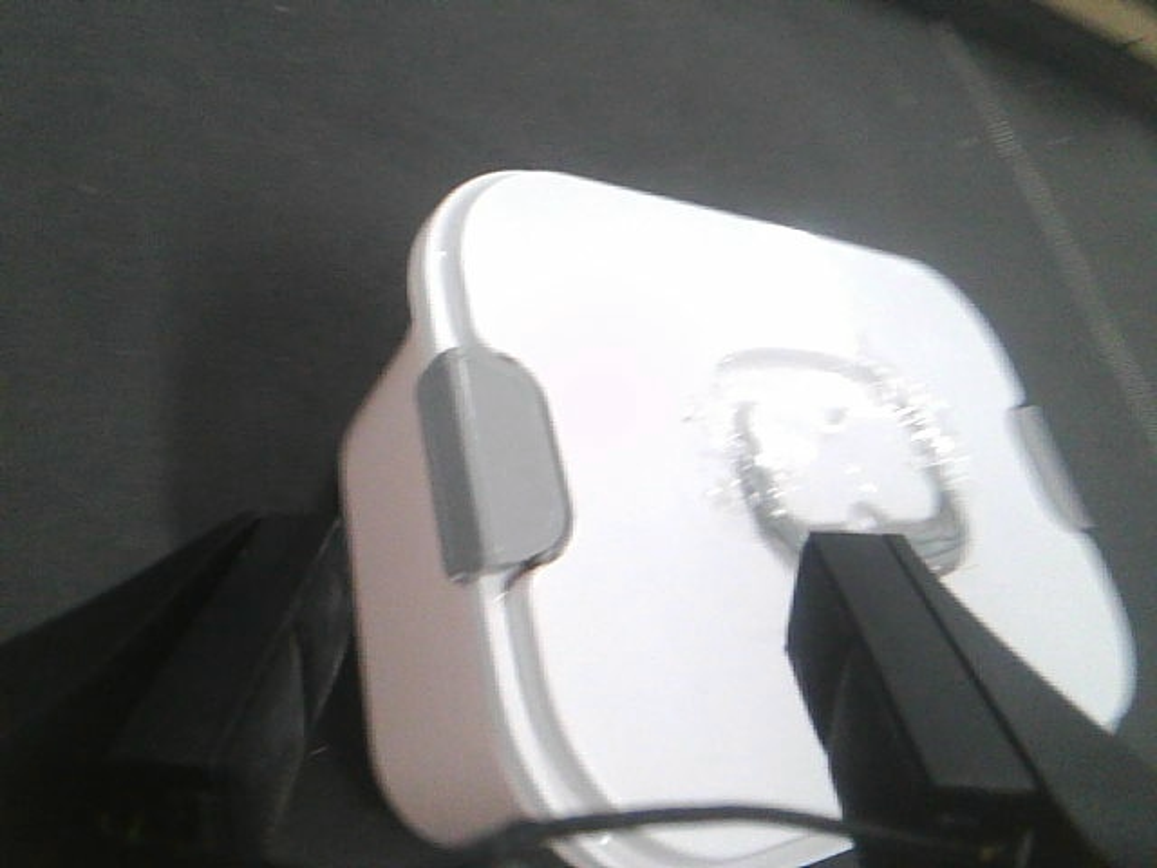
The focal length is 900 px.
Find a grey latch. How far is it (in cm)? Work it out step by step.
Position in the image: (492, 452)
Opposite edges: (429, 469), (556, 448)
Size in pixels = √((556 - 429)² + (469 - 448)²) = 129 px
Physical size ≈ 3.6 cm
Distance = focal length · physical size / size in pixels = 900 · 3.6 / 129 = 25.1 cm
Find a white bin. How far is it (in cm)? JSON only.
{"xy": [749, 384], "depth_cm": 31.5}
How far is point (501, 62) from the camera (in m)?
0.583
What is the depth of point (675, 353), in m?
0.305
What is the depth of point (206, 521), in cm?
34.7
